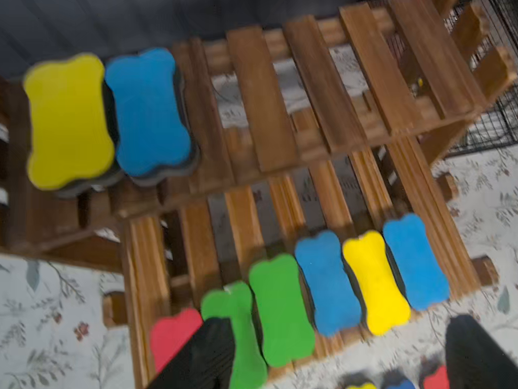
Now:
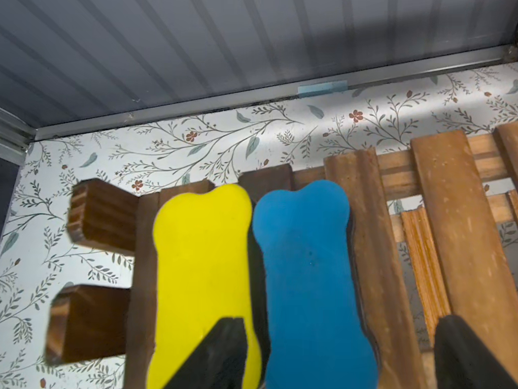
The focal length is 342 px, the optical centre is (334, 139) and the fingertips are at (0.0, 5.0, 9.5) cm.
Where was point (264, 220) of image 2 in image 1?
[113, 73]
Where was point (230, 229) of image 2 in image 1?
[87, 80]
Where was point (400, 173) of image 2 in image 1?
[220, 57]
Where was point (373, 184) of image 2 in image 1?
[199, 61]
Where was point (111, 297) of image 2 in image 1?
out of view
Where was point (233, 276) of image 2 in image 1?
[91, 106]
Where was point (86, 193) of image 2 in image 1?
out of view
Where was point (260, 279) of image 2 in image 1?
[111, 106]
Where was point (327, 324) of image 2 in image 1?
[160, 124]
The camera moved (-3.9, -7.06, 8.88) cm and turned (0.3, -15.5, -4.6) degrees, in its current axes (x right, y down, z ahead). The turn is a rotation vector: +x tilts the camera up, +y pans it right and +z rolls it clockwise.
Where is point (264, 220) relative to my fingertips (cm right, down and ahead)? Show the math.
Same point in image 1: (113, 73)
Lens distortion: small
Without the rotation = (113, 73) rotated by (-0.3, 15.5, 4.6) degrees = (232, 71)
Parallax in y = 71 - 220 = -149 px
Pixels from centre = 71 - 139 = -68 px
Depth = (focal length * move down - pixels from centre * move ahead) / parallax = (342 * (-7.06) - (-68) * 8.88) / (-149) = (-2414.52 - (-603.84)) / (-149) = -1810.68 / (-149) = 12.2 cm
Right of the camera ≈ -2.5 cm
Down from the camera ≈ 2.7 cm
From the fingertips = (right, down, depth) - fingertips = (-2.5, 2.7, 12.2) - (0.0, 5.0, 9.5) = (-2.5, -2.3, 2.7) cm
If I closed now, would that point be between the fingertips? no
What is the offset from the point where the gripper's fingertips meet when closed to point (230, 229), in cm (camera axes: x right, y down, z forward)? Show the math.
Same point in image 1: (87, 80)
Lens distortion: small
Without the rotation = (87, 80) rotated by (-0.3, 15.5, 4.6) degrees = (212, 76)
Parallax in y = 76 - 229 = -153 px
Pixels from centre = 76 - 139 = -63 px
Depth = (focal length * move down - pixels from centre * move ahead) / parallax = (342 * (-7.06) - (-63) * 8.88) / (-153) = (-2414.52 - (-559.44)) / (-153) = -1855.08 / (-153) = 12.1 cm
Right of the camera ≈ -3.7 cm
Down from the camera ≈ 3.0 cm
From the fingertips = (right, down, depth) - fingertips = (-3.7, 3.0, 12.1) - (0.0, 5.0, 9.5) = (-3.7, -2.0, 2.6) cm
If I closed now, would that point be between the fingertips? no
